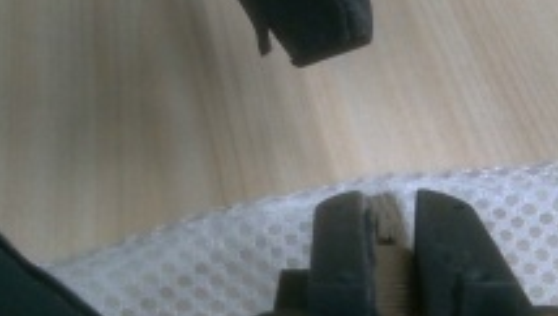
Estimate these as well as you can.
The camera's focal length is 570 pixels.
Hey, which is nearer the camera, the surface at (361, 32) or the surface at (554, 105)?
the surface at (361, 32)
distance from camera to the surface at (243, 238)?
0.124 m
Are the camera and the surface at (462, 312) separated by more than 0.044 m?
yes
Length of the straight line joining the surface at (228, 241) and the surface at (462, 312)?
0.066 m
